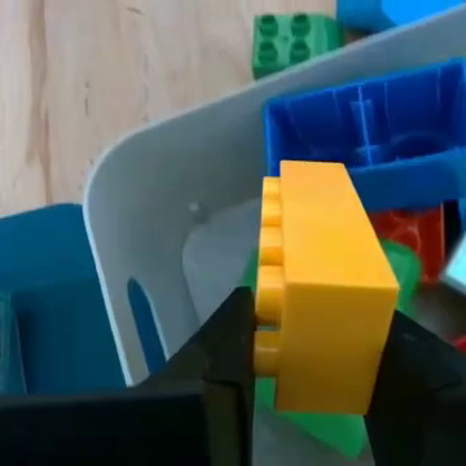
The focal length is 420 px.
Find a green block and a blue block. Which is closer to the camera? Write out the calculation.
Green block: at (297, 36), depth ≈ 21.0 cm
Blue block: at (392, 124), depth ≈ 14.5 cm
Depths: 14.5 < 21.0
Closer: blue block
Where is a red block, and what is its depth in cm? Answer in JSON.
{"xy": [412, 228], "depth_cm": 16.2}
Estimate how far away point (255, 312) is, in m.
0.089
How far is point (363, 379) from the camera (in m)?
0.080
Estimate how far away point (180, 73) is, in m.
0.230
